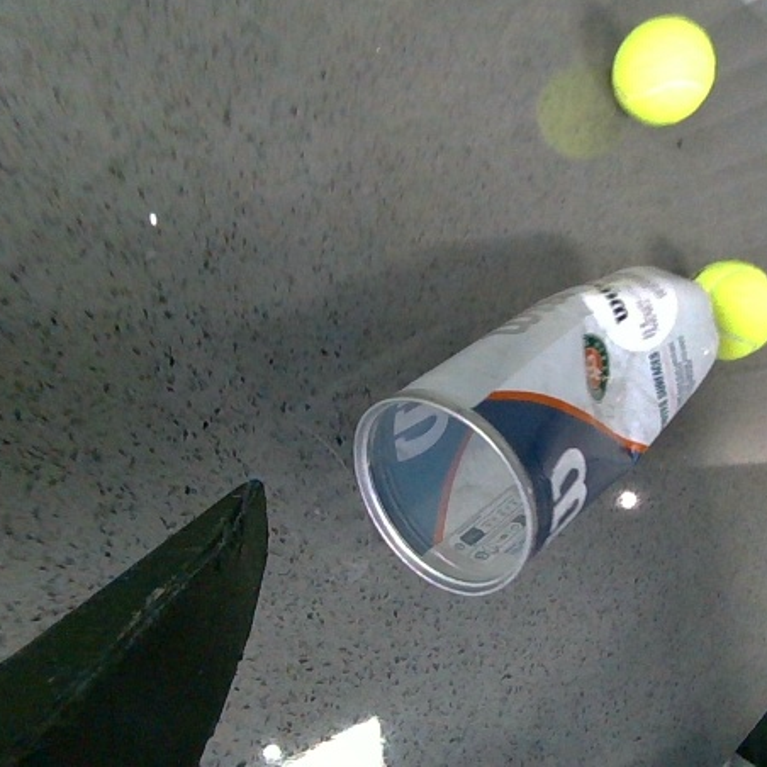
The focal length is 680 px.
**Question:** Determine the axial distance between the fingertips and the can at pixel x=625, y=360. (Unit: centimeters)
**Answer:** About 16.5cm.

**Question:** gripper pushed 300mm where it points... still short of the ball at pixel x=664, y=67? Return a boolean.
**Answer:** True

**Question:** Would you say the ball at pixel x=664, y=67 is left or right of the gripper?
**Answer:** Right.

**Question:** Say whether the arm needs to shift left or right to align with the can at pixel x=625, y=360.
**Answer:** Right.

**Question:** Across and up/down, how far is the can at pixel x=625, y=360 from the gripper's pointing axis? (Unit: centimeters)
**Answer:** 5.3cm to the right, 6.6cm down.

